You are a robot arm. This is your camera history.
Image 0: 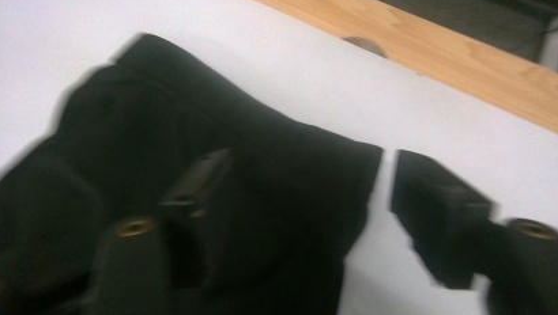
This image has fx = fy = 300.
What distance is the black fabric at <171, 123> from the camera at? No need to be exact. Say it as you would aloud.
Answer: Seventeen centimetres
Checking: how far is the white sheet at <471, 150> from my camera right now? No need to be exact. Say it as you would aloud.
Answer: Nineteen centimetres
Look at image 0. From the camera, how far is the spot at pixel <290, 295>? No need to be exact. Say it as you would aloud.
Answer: Thirteen centimetres
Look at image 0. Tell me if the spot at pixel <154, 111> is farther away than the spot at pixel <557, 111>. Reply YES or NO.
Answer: NO
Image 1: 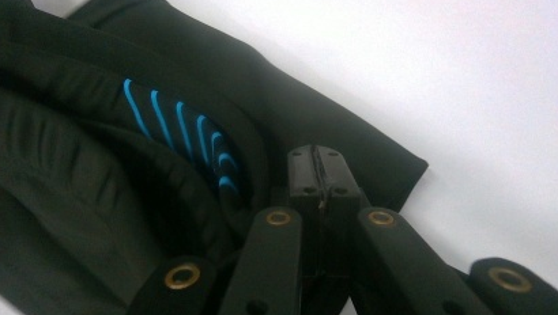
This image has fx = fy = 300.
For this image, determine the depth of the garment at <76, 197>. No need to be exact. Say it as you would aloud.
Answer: Thirteen centimetres
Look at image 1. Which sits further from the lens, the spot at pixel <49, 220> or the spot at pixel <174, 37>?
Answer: The spot at pixel <174, 37>
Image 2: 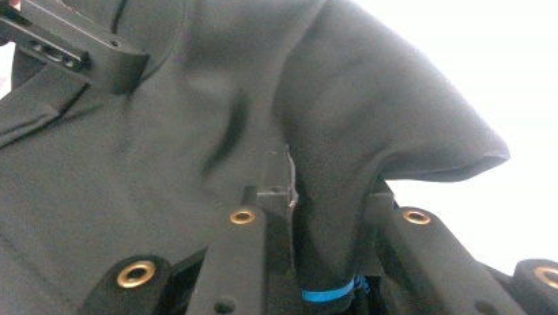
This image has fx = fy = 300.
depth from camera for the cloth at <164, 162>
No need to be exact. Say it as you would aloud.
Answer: Thirteen centimetres
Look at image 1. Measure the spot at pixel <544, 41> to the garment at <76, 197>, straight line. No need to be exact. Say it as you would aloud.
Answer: Twenty-four centimetres
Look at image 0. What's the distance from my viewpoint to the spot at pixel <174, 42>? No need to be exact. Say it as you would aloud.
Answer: Twenty-one centimetres
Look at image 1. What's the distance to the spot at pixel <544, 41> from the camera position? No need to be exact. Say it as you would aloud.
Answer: Fifteen centimetres
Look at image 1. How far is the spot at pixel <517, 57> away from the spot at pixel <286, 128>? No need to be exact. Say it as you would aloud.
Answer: Thirteen centimetres
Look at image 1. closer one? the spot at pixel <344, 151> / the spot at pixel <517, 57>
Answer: The spot at pixel <344, 151>
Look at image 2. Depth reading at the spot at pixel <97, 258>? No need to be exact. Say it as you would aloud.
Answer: Twelve centimetres
